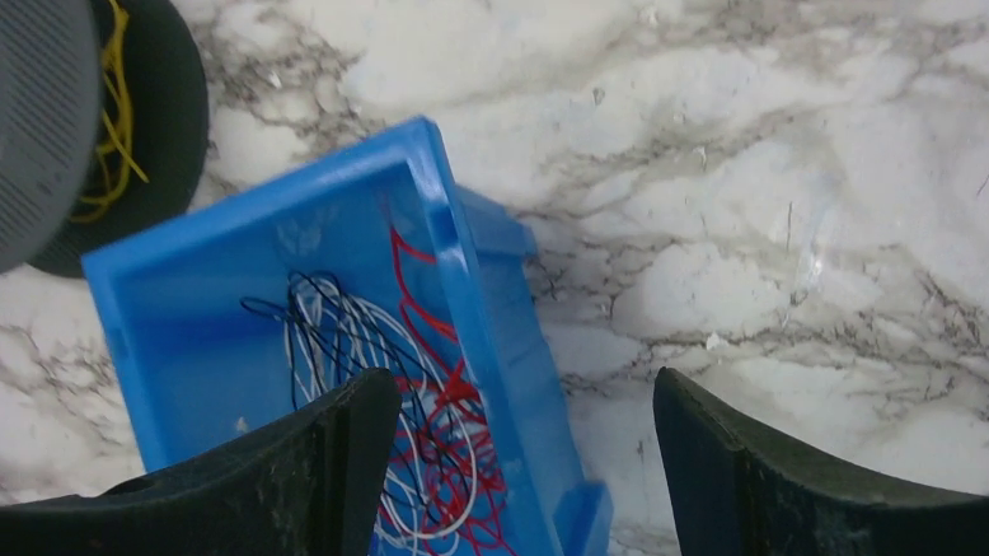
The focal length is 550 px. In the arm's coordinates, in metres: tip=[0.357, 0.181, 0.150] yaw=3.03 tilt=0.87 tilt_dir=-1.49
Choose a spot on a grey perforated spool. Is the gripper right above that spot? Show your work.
Grey perforated spool: pixel (50, 64)
Spot straight below the gripper: (593, 337)
Gap right in the picture ≈ -0.253 m
Gap up in the picture ≈ 0.138 m
Picture right, in the arm's axes = (cos(yaw), sin(yaw)) = (cos(3.03), sin(3.03)) = (-0.994, 0.111)
Picture up, in the arm's axes = (-sin(yaw), cos(yaw)) = (-0.111, -0.994)
Move = gap right × picture right + gap up × picture up = -0.253 × (-0.994, 0.111) + 0.138 × (-0.111, -0.994) = (0.236, -0.165) m
New position = tip + move = (0.357, 0.181) + (0.236, -0.165) = (0.593, 0.016) m
Distance to move = √(0.236² + (-0.165)²) = 0.288 m
Lined up (within 0.02 m)? 0.288 ≥ 0.02, so no
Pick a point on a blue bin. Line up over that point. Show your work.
Blue bin: pixel (196, 350)
Spot straight below the gripper: (593, 337)
Gap right in the picture ≈ -0.160 m
Gap up in the picture ≈ 0.001 m
Picture right, in the arm's axes = (cos(yaw), sin(yaw)) = (cos(3.03), sin(3.03)) = (-0.994, 0.111)
Picture up, in the arm's axes = (-sin(yaw), cos(yaw)) = (-0.111, -0.994)
Move = gap right × picture right + gap up × picture up = -0.160 × (-0.994, 0.111) + 0.001 × (-0.111, -0.994) = (0.159, -0.019) m
New position = tip + move = (0.357, 0.181) + (0.159, -0.019) = (0.516, 0.162) m
Distance to move = √(0.159² + (-0.019)²) = 0.160 m
Lined up before the move (within 0.02 m)? 0.160 ≥ 0.02, so no
